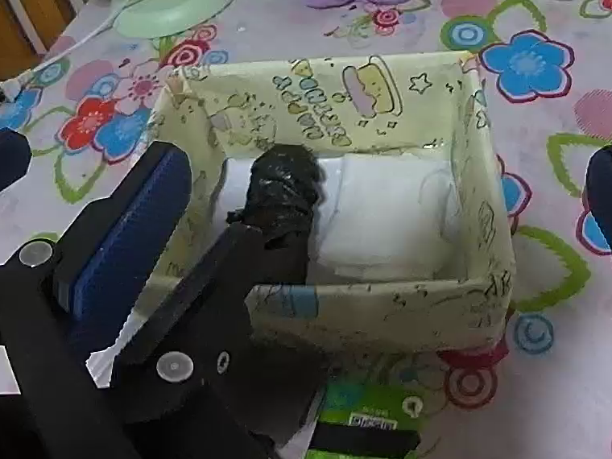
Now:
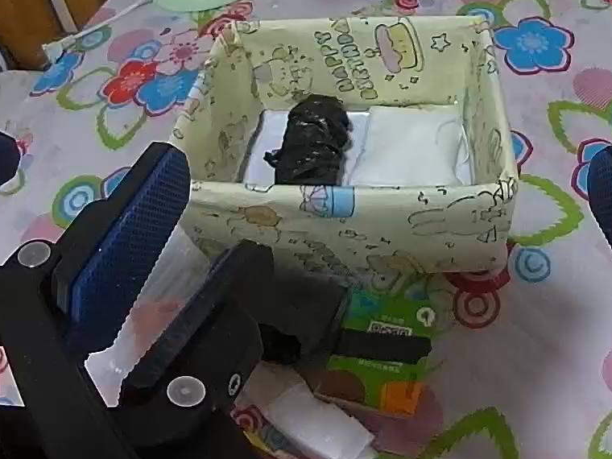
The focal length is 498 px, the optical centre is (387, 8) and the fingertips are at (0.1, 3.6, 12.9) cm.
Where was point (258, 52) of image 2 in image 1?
[212, 100]
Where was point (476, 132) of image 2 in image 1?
[465, 192]
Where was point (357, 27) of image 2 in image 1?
[322, 70]
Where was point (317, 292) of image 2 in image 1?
[287, 384]
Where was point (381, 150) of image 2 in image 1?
[356, 211]
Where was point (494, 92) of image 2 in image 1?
[484, 150]
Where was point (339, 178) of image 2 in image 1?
[310, 246]
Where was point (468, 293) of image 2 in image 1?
[461, 370]
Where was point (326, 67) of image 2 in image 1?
[290, 114]
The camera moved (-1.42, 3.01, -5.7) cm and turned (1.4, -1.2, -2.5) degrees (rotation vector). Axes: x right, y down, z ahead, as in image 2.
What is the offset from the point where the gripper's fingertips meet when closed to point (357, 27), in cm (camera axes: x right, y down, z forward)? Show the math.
Same point in image 1: (322, 70)
Lens distortion: small
Corrected for the turn = (322, 70) rotated by (-1.4, 1.2, 2.5) degrees = (329, 80)
Shift in y = 80 - 27 = 53 px
Pixels from centre = 80 - 8 = 72 px
Depth = (focal length × move down - pixels from centre × move ahead) / shift = (498 × 3.01 - 72 × (-5.7)) / 53 = (1498.98 - (-410.4)) / 53 = 1909.38 / 53 = 36.0 cm
Right of the camera = (x - centre x) × depth / focal length = (357 - 387) × 36.0 / 498 = -2.2 cm
Down from the camera = (y - centre y) × depth / focal length = (27 - 8) × 36.0 / 498 = 1.4 cm
From the fingertips = (right, down, depth) - fingertips = (-2.2, 1.4, 36.0) - (0.1, 3.6, 12.9) = (-2.3, -2.2, 23.1) cm
Would closing now pinch that exact spot? no
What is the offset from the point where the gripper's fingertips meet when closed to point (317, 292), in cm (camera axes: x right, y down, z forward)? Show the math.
Same point in image 1: (287, 384)
Lens distortion: too large to triangulate
Estimated depth ≈ 25.0 cm
Right of the camera ≈ -4.0 cm
Down from the camera ≈ 16.3 cm
From the fingertips = (right, down, depth) - fingertips = (-4.0, 16.3, 25.0) - (0.1, 3.6, 12.9) = (-4.1, 12.7, 12.1) cm
Would closing now pinch that exact spot? no
